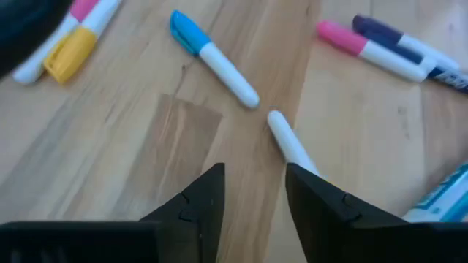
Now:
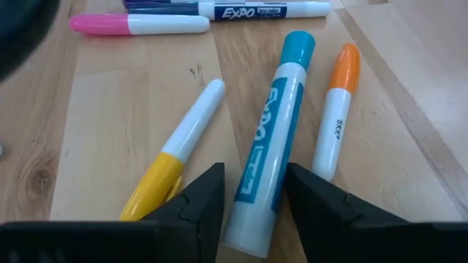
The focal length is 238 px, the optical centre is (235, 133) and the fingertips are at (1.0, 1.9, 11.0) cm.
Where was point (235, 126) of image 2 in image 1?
[425, 178]
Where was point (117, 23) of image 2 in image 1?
[356, 41]
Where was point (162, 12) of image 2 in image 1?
[393, 50]
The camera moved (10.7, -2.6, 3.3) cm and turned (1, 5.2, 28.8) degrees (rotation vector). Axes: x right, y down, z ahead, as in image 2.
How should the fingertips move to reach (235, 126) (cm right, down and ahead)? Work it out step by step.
Match in image 1: (425, 178)
Lens distortion: small
With the camera's turn undone = (425, 178) rotated by (-1, -5.2, -28.8) degrees = (392, 93)
Disparity in x = 392 - 235 = 157 px
Pixels from centre = 392 - 235 = 157 px
Depth = (focal length · move right - pixels from centre · move ahead) / disparity = (238 · 10.7 - 157 · 3.3) / 157 = (2546.6 - 518.1) / 157 = 2028.5 / 157 = 12.9 cm
Right of the camera = (x - centre x) · depth / focal length = (235 - 235) · 12.9 / 238 = 0.0 cm
Down from the camera = (y - centre y) · depth / focal length = (126 - 133) · 12.9 / 238 = -0.4 cm
From the fingertips = (right, down, depth) - fingertips = (0.0, -0.4, 12.9) - (1.0, 1.9, 11.0) = (-1.0, -2.3, 1.9) cm
Between the fingers? no
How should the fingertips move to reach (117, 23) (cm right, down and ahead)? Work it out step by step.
Match in image 1: (356, 41)
Lens distortion: small
With the camera's turn undone = (356, 41) rotated by (-1, -5.2, -28.8) degrees = (275, 9)
Disparity in x = 275 - 117 = 158 px
Pixels from centre = 275 - 235 = 40 px
Depth = (focal length · move right - pixels from centre · move ahead) / disparity = (238 · 10.7 - 40 · 3.3) / 158 = (2546.6 - 132) / 158 = 2414.6 / 158 = 15.3 cm
Right of the camera ≈ -7.7 cm
Down from the camera ≈ -7.2 cm
From the fingertips = (right, down, depth) - fingertips = (-7.7, -7.2, 15.3) - (1.0, 1.9, 11.0) = (-8.7, -9.1, 4.3) cm
Between the fingers? no
